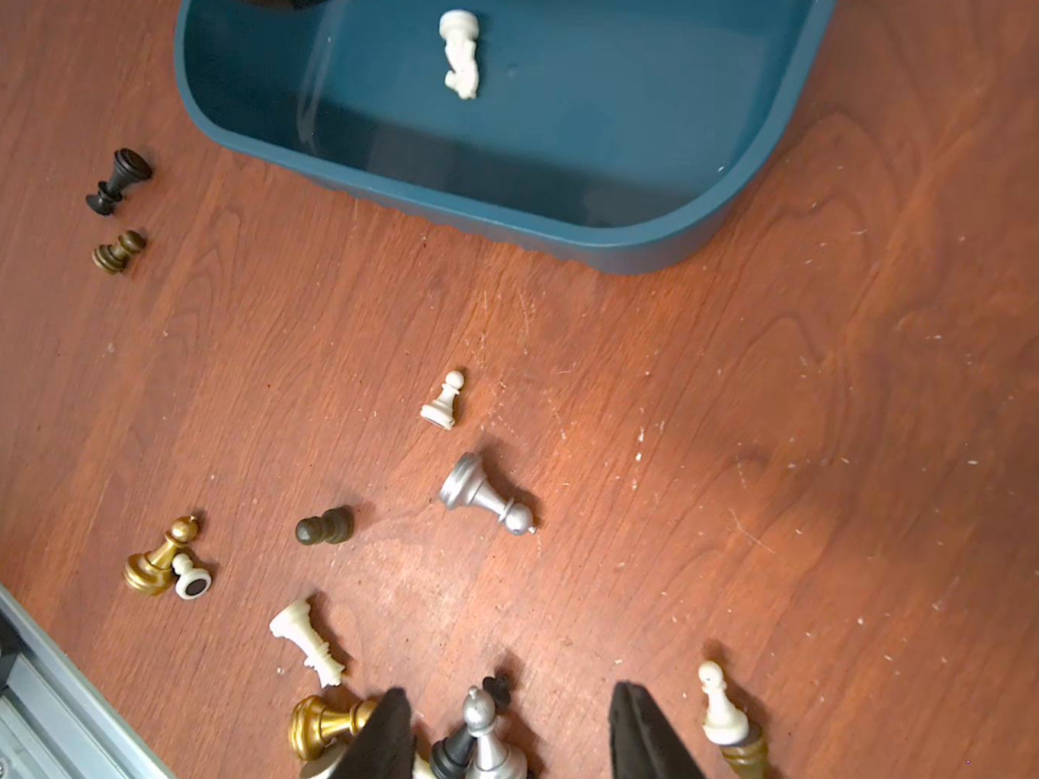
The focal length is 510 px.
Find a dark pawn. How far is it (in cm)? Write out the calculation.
Pixel: (129, 166)
Edges: (90, 207), (141, 156)
Span in pixels = sqrt((141 - 90)^2 + (207 - 156)^2) = 72 px
Physical span: about 4.6 cm
Distance = focal length * physical span / span in pixels = 510 * 4.6 / 72 = 32.6 cm
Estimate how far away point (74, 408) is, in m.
0.325
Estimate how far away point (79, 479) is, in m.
0.320
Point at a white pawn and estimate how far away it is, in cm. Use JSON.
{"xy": [723, 726], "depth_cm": 18.2}
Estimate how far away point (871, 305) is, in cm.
18.5
